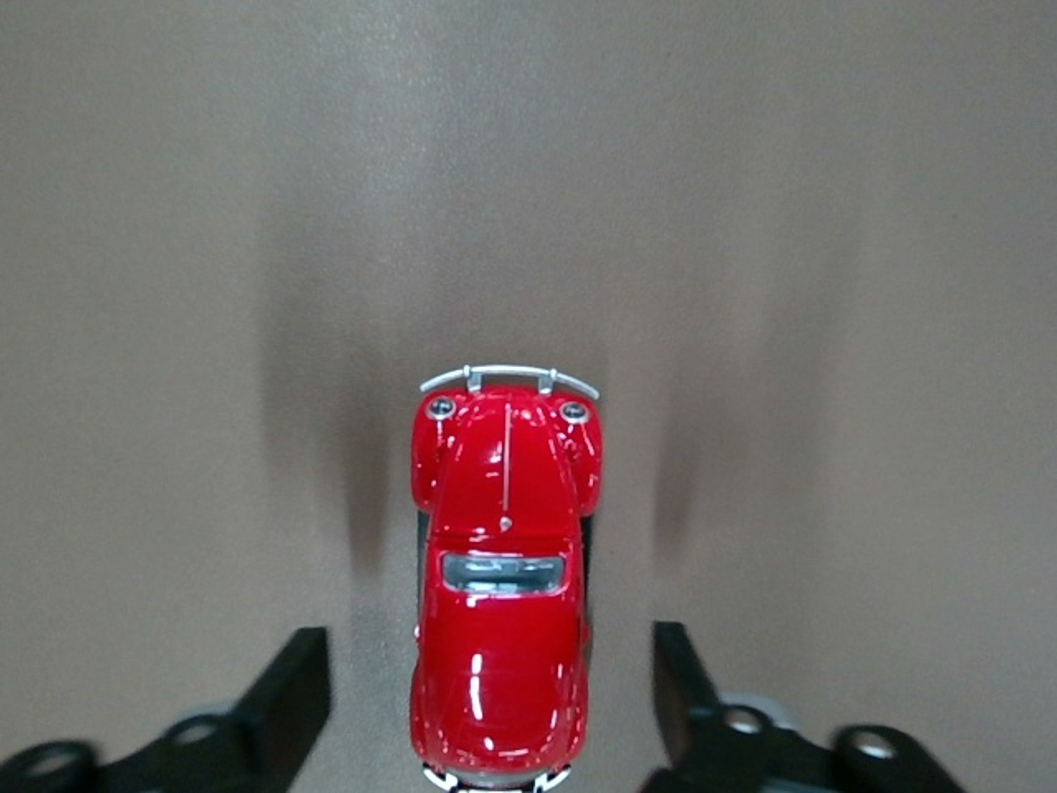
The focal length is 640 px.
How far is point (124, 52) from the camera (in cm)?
14.5
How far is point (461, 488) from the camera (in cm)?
14.0
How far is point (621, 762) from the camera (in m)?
0.18
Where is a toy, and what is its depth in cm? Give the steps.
Location: (504, 455)
Edges: (419, 578), (584, 579)
Span in the image = √((584 − 419)² + (579 − 578)²) = 165 px
Real span ≈ 3.7 cm
Depth = focal length × real span ÷ span in the image = 640 × 3.7 ÷ 165 = 14.4 cm
